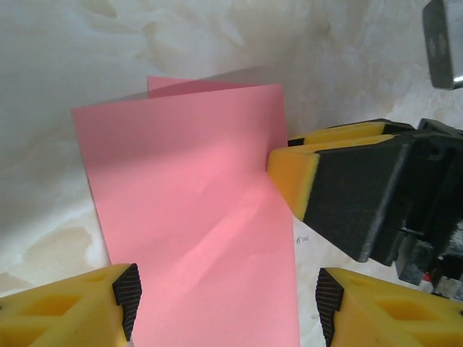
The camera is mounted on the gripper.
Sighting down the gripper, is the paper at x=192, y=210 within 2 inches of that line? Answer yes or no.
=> Yes.
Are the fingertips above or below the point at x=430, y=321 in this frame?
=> Above.
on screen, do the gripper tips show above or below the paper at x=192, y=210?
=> Below.
